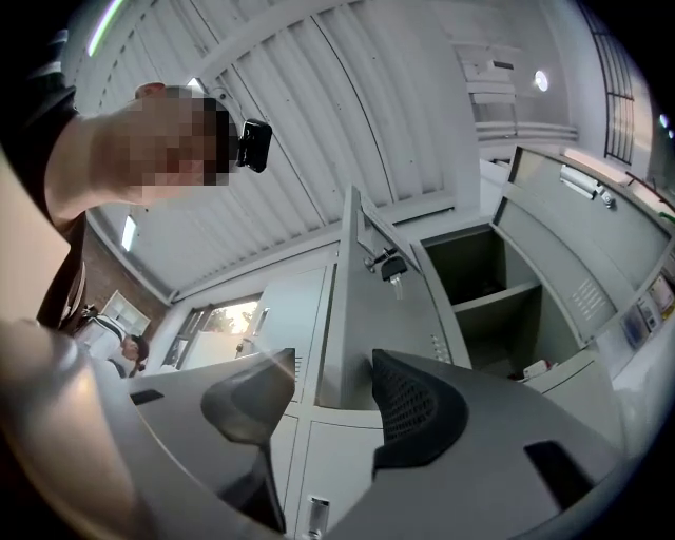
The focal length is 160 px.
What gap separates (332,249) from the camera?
1.493 meters

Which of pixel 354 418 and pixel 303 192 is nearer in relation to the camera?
pixel 354 418

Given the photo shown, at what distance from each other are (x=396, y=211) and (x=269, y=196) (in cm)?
122.8

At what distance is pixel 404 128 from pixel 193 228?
266.2 centimetres

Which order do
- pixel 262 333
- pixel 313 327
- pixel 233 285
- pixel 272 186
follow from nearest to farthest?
pixel 313 327 → pixel 262 333 → pixel 272 186 → pixel 233 285

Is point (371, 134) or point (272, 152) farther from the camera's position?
point (272, 152)

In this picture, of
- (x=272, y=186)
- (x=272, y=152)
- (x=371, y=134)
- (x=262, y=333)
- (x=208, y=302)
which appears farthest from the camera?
(x=208, y=302)

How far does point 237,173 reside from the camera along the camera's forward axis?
1291 mm

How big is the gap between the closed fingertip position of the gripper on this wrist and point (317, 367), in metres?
0.264

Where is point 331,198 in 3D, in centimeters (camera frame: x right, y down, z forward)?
(-1.3, -68.4, 143.8)

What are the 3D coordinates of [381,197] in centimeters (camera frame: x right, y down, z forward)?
(44.9, -68.0, 137.4)

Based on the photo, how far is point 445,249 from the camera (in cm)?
44.2

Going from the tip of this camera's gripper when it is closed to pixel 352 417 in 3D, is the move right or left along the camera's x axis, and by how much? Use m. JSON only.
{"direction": "right", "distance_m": 0.041}

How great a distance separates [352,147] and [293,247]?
110.0 cm

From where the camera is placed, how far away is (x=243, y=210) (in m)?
1.580

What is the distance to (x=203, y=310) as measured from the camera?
2654mm

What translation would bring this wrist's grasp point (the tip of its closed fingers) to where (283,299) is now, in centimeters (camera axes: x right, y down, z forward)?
(-16.8, 4.7, 43.4)

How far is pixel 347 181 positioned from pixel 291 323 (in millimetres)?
1309

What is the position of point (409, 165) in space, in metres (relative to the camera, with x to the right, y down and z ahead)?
(0.652, -0.898, 1.132)

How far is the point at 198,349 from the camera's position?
1.973m

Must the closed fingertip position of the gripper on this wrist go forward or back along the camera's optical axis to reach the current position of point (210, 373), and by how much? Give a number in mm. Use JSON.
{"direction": "back", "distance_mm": 54}

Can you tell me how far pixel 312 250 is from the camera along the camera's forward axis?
1636 mm

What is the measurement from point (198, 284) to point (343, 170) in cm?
310.2

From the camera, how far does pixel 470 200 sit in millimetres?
1006

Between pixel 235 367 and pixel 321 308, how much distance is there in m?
0.374

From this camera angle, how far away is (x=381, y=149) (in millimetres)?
1082

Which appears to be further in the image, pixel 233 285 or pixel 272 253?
pixel 233 285
